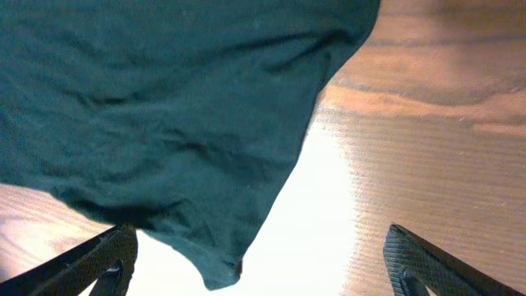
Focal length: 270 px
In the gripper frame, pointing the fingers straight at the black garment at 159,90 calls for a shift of 3.4 inches to the left and 0.8 inches up.
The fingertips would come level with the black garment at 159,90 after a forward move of 6.0 inches.
